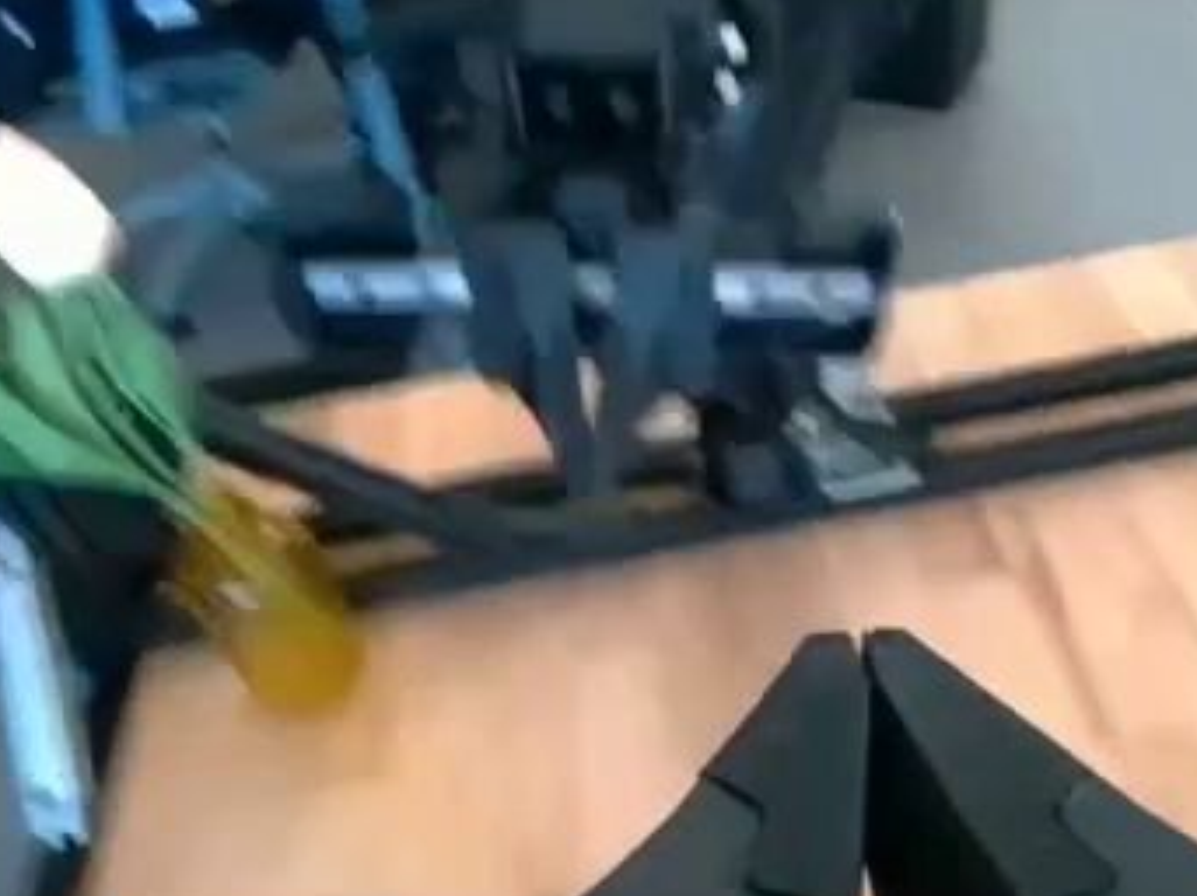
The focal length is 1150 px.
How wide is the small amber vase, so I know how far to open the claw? 2.5 inches
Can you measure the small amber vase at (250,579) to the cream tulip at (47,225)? 7.9 inches
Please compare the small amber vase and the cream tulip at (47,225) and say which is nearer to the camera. The cream tulip
